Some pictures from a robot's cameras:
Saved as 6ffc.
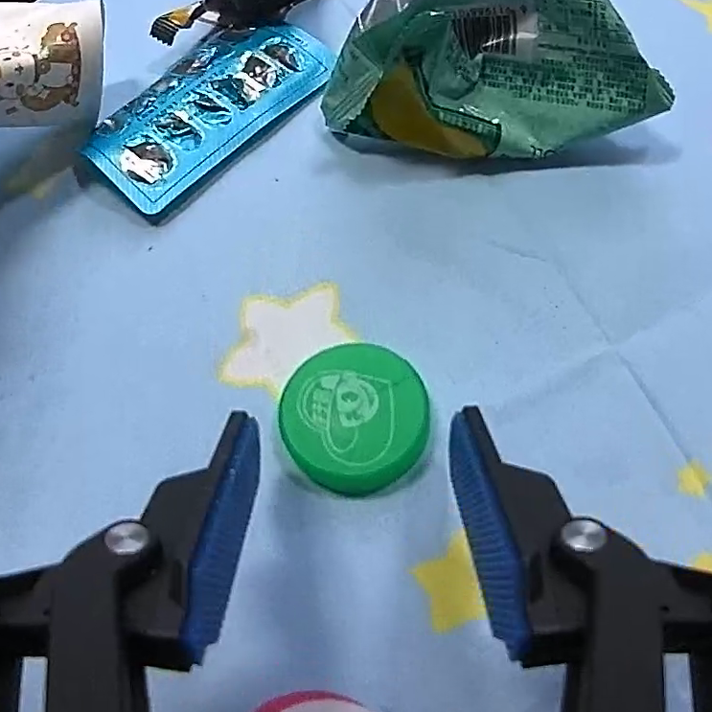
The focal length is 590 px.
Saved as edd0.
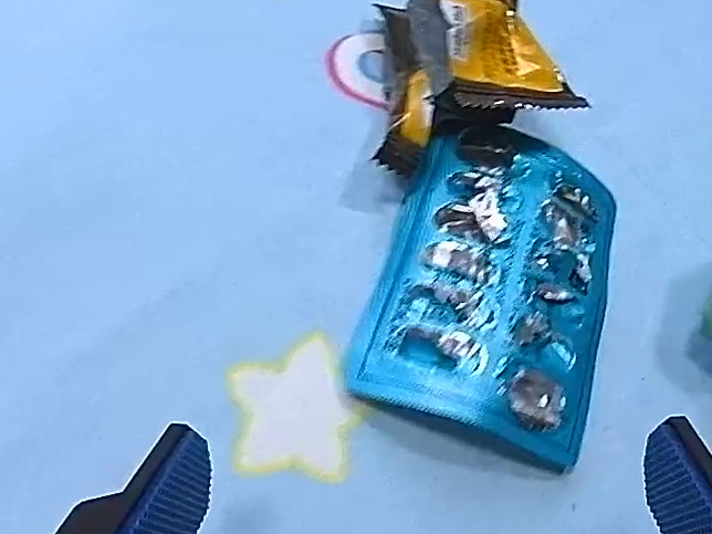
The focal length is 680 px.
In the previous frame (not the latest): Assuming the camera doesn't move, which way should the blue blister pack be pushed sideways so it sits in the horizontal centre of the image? Right.
